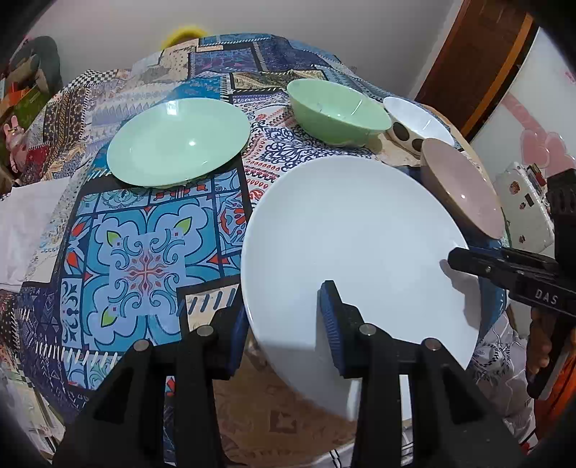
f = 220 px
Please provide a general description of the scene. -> A large white oval dish is held by black gripper fingers above a surface covered with a colorful patchwork-patterned cloth. A pale green plate and several bowls in green, white and pinkish tones rest near the far side. Another black robotic device is visible at the right edge.
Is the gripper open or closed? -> The gripper appears open.
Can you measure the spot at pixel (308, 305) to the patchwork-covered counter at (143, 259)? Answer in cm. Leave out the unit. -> 13.8
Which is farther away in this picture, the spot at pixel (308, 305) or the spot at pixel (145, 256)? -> spot at pixel (145, 256)
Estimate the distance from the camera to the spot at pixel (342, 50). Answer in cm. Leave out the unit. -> 123.1
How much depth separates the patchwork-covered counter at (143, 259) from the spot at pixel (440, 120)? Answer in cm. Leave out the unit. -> 18.3
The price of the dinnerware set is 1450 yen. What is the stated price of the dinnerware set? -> The stated price of the dinnerware set is 1450 yen.
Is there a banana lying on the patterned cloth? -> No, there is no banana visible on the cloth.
